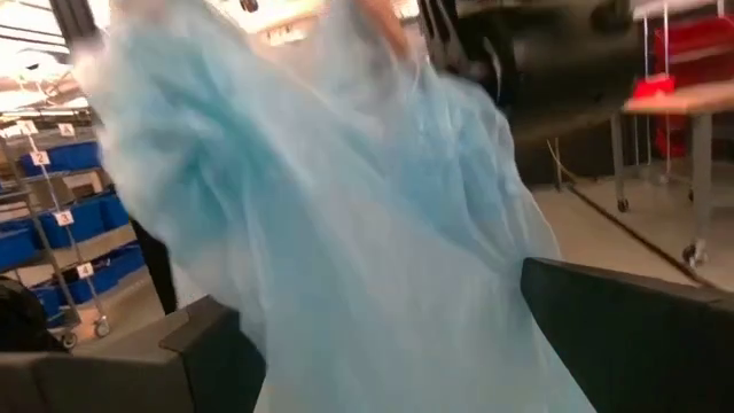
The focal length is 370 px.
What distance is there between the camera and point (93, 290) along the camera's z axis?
3149mm

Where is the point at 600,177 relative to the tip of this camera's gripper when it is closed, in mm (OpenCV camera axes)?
(2585, -373, 4002)

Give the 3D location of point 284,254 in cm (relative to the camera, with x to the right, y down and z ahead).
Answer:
(-1.9, 1.0, 8.6)

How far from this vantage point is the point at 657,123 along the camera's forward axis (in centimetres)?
347.9

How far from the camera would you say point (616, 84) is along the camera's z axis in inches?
6.46

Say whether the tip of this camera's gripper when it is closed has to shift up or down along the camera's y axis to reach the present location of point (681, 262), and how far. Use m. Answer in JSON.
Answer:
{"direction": "down", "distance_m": 0.323}

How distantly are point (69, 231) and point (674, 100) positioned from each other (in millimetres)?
4537

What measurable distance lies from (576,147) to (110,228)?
15.626 feet

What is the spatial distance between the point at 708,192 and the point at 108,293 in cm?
461.3

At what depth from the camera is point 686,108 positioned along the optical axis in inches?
82.44

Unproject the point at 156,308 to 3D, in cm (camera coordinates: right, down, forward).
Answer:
(-190.5, 89.0, 330.5)

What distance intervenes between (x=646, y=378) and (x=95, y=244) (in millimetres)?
3953

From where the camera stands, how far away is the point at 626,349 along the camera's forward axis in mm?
69

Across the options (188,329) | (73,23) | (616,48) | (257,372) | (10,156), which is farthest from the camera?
(10,156)

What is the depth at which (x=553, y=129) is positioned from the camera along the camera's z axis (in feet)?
0.57

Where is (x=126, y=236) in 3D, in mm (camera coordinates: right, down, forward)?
(-2306, 266, 3505)

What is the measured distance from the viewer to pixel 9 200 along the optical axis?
2.70 m

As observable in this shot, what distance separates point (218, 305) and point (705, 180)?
2.99 m

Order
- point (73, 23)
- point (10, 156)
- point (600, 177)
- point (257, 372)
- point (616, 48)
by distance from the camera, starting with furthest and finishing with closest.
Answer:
point (600, 177), point (10, 156), point (73, 23), point (616, 48), point (257, 372)

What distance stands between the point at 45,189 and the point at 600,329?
3.84 m

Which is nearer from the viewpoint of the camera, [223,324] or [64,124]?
[223,324]

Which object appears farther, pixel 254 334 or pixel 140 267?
pixel 140 267

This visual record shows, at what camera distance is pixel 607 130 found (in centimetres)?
394.3

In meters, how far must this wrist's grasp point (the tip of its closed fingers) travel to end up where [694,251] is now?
2.99

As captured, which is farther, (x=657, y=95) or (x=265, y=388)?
(x=657, y=95)

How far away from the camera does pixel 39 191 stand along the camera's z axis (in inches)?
112.39

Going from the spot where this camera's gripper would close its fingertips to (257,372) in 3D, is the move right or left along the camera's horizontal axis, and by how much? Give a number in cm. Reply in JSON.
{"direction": "left", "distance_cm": 3.6}
